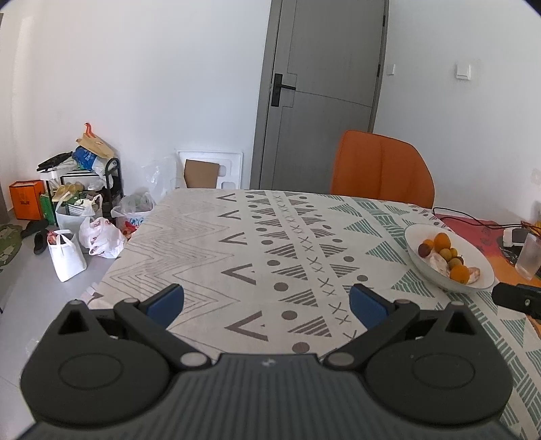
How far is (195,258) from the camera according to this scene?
338 millimetres

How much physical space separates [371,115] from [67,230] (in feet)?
7.082

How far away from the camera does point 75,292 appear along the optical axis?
105.1 cm

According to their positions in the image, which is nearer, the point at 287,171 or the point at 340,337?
the point at 340,337

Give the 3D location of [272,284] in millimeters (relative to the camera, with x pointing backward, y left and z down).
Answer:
(-313, -5, 74)

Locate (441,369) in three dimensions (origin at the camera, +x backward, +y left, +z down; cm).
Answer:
(-4.6, -4.5, 3.7)

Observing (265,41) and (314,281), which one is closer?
(314,281)

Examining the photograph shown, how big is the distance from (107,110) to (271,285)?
70.89 inches

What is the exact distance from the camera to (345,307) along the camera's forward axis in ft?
0.954

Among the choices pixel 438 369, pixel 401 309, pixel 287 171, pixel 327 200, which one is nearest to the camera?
pixel 438 369

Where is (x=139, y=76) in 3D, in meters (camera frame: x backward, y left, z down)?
(-1.315, 0.870, -1.009)

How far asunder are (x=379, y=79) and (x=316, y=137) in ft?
2.267

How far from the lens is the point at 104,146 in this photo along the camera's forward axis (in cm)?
142.0

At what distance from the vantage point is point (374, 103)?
1.595 meters

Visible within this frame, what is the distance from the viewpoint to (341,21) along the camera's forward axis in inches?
50.32

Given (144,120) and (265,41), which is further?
(144,120)

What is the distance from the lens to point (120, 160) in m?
1.570

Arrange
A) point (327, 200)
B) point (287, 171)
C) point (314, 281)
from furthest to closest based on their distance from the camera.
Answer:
point (287, 171), point (327, 200), point (314, 281)

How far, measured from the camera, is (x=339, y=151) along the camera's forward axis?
0.791m

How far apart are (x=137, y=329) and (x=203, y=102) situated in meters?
1.702

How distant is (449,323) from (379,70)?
198.6cm

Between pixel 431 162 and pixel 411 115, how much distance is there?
1.162 ft

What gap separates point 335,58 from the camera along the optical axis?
142.1cm
